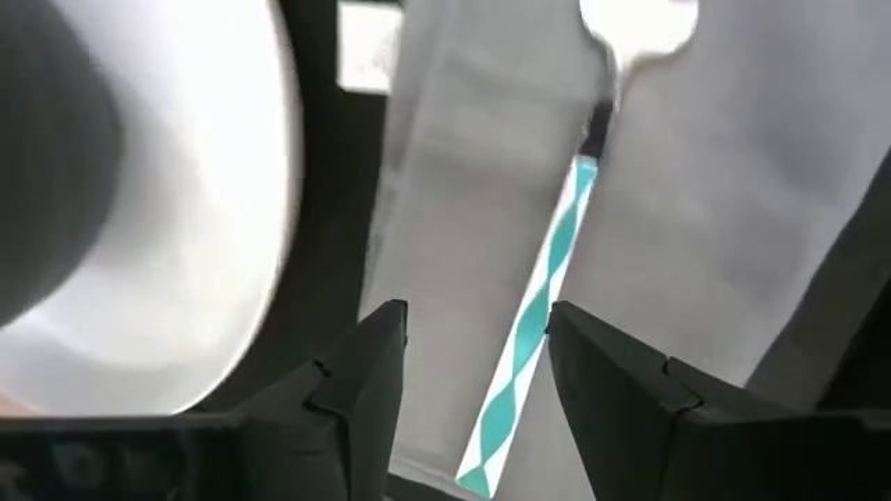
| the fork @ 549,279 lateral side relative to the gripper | right |
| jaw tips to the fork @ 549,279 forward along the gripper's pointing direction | 3.9 cm |
